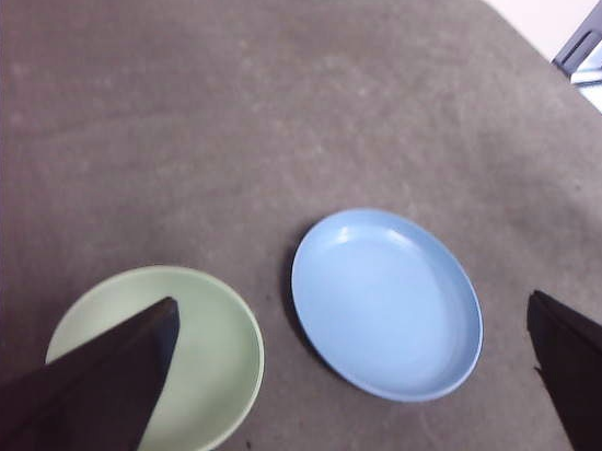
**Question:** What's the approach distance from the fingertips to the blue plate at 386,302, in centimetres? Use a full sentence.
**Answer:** In the gripper's forward direction, the gap from the tips to the blue plate at 386,302 measures 31.2 cm.

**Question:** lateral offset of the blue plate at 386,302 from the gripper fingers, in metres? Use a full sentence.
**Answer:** To line the gripper up with the blue plate at 386,302, it needs to move 0.030 m right.

